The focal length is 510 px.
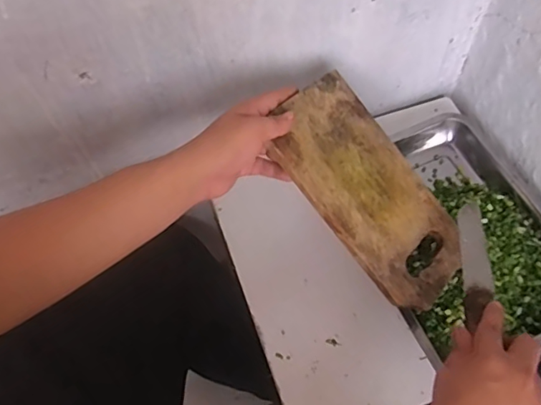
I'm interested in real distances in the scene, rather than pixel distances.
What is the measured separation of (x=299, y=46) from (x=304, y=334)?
36.0 centimetres

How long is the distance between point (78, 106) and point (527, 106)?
1.885 feet

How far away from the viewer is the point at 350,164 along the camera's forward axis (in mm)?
582

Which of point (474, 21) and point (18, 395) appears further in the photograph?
point (474, 21)

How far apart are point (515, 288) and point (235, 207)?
0.387 metres

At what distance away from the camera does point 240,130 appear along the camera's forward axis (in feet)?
1.638

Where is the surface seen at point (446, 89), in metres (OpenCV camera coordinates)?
(0.289, -0.187, 0.820)

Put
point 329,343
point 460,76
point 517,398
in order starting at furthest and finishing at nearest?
point 460,76
point 329,343
point 517,398

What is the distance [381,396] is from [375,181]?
254 millimetres

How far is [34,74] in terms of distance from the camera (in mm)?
537

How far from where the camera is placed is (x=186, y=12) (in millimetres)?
537

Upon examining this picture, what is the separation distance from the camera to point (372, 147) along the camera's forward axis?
23.79 inches

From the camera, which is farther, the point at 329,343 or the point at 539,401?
the point at 329,343

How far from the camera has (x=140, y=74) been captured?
1.914 ft

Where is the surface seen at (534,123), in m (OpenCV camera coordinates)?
(0.359, -0.108, 0.672)

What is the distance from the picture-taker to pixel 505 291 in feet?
2.026

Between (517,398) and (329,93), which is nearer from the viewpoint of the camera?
(517,398)

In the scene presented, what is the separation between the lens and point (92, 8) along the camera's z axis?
1.636ft

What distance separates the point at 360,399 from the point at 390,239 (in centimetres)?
19.5

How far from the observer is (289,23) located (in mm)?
598

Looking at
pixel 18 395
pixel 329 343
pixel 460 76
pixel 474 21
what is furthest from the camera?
pixel 460 76

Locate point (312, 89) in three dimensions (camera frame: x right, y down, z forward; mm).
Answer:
(49, -132, 591)

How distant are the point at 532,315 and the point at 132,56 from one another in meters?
0.558
